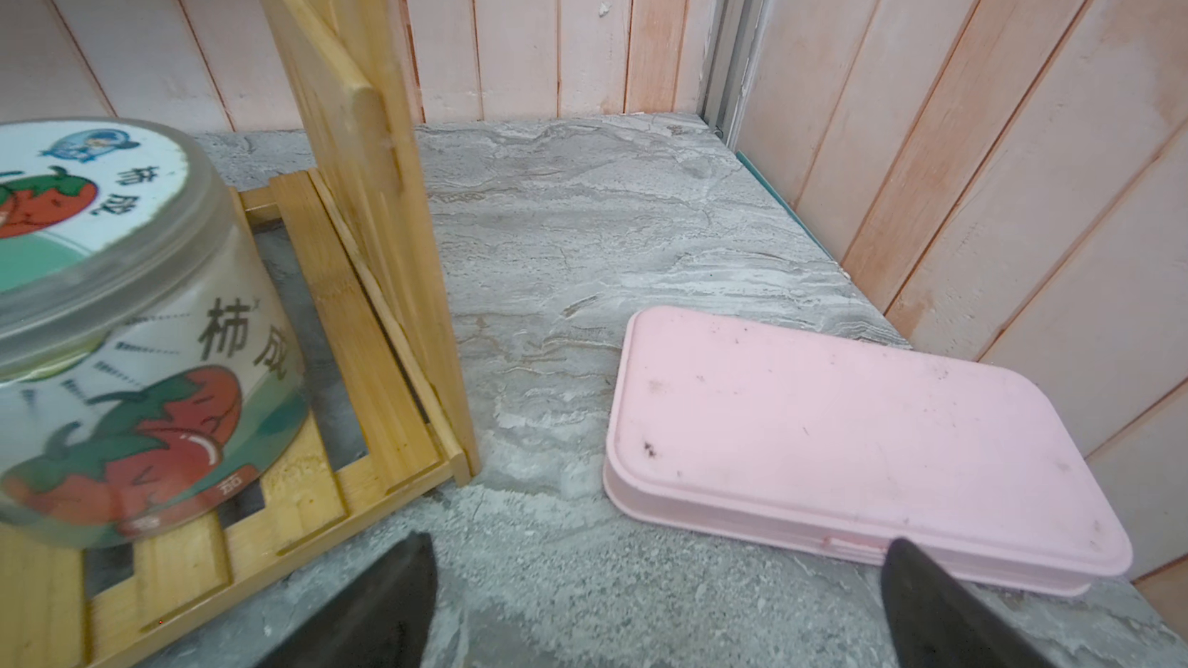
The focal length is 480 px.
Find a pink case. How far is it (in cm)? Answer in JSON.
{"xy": [852, 439], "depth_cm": 20.0}
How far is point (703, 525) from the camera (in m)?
0.19
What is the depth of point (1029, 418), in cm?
22.0
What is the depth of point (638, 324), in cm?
22.9
